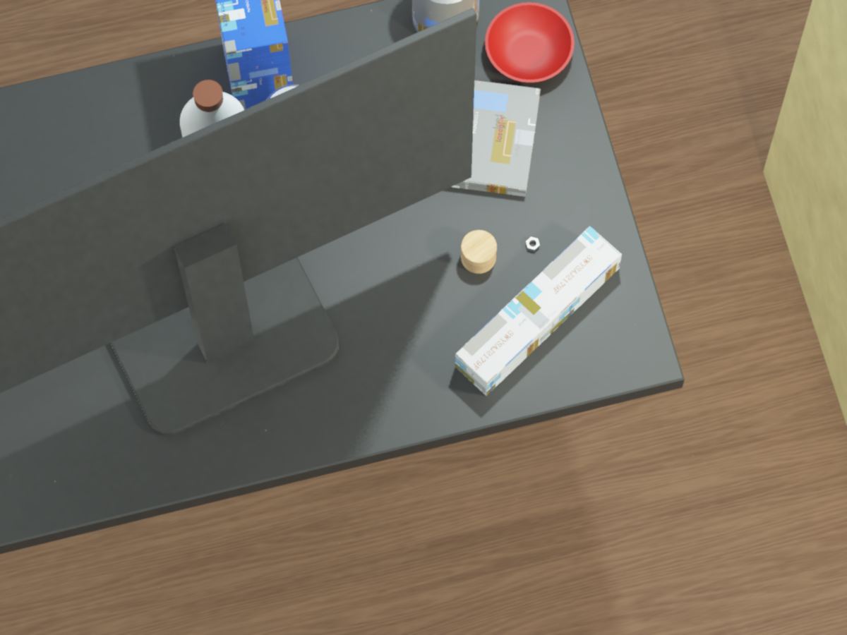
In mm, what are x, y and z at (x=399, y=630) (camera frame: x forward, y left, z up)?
(3501, 32, -417)

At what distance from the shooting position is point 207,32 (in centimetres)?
381.8

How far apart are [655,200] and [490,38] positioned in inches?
34.51

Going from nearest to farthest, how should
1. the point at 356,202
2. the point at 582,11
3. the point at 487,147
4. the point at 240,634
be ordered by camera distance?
1. the point at 356,202
2. the point at 487,147
3. the point at 240,634
4. the point at 582,11

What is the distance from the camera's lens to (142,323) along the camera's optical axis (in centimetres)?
266.8

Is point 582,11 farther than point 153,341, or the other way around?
point 582,11

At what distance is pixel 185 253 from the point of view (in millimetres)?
2528

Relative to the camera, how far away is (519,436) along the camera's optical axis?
3.597 meters

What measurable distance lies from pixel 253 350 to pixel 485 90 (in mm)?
389

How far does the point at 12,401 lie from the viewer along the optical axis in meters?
2.771

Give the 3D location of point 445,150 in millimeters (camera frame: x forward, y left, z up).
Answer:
(2640, -22, 168)

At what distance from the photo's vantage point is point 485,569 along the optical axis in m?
3.530

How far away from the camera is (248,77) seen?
9.153 ft

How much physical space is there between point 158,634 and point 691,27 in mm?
1168

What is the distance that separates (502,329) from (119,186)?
54.5 centimetres

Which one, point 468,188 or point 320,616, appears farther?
point 320,616

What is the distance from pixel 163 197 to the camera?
2.426 metres
